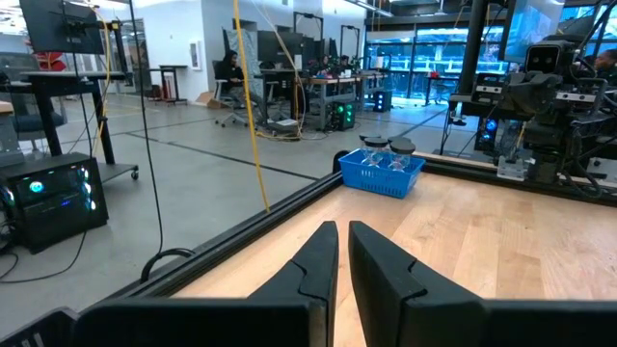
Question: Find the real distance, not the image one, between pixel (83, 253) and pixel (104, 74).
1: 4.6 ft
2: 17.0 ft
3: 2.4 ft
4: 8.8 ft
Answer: 1

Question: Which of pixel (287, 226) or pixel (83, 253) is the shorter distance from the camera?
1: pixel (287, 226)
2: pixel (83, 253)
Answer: 1

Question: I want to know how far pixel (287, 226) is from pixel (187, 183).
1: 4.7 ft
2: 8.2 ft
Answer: 2

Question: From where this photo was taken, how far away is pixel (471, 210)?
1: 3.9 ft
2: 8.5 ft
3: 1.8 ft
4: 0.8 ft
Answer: 3

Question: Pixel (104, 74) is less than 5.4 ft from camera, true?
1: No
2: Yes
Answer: 1

